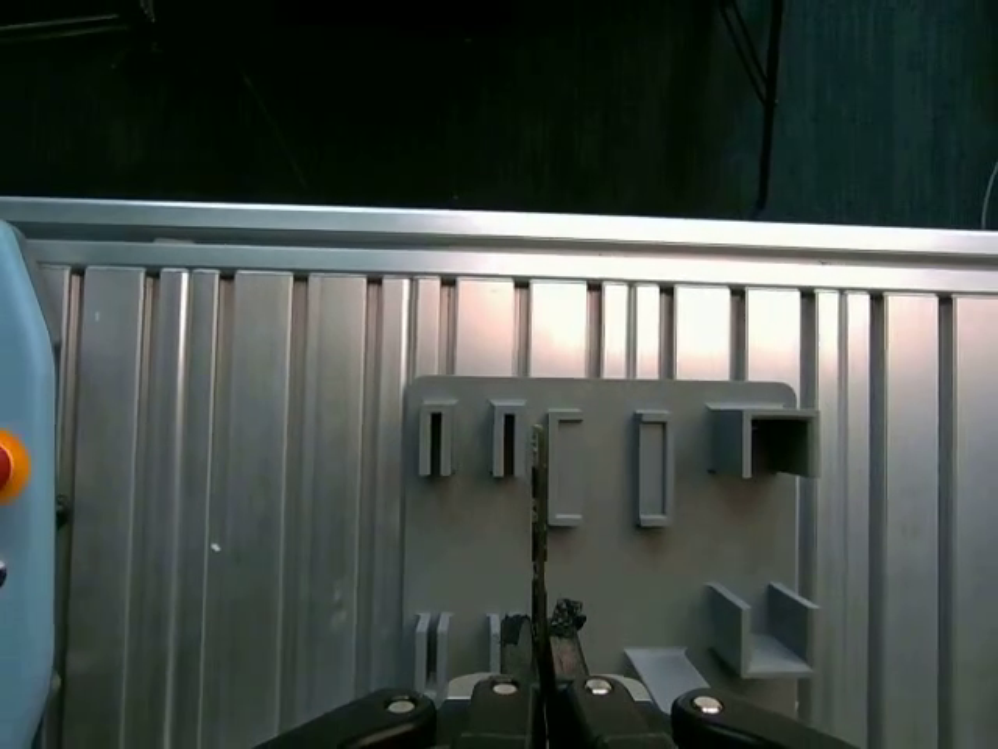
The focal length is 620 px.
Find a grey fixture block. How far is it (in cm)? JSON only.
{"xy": [774, 436], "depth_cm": 32.2}
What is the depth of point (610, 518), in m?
0.323
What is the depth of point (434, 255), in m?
0.331
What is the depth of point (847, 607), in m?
0.332
